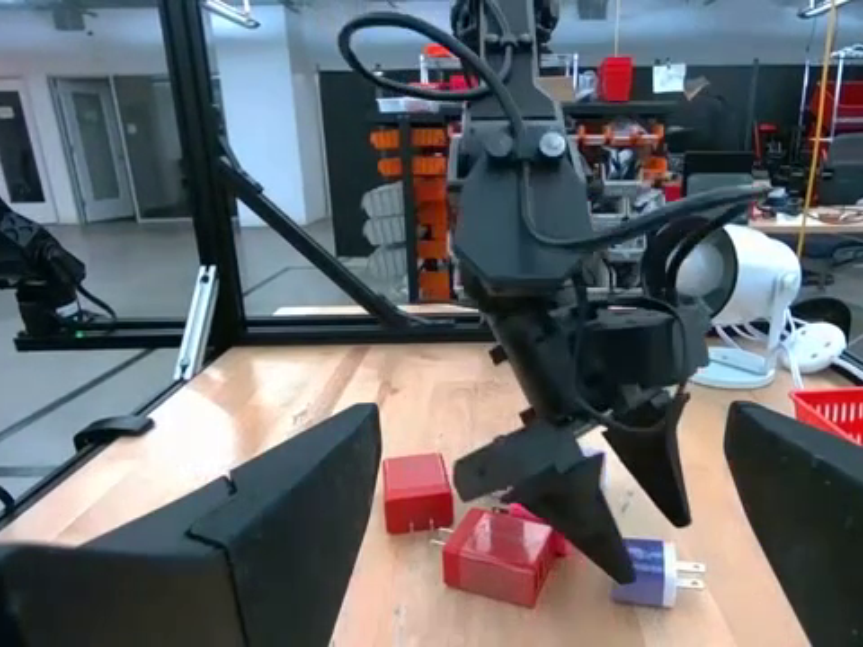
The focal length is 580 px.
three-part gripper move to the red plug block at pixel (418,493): Left: 6 cm, down: 18 cm, forward: 22 cm
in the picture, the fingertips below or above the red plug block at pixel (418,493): Above
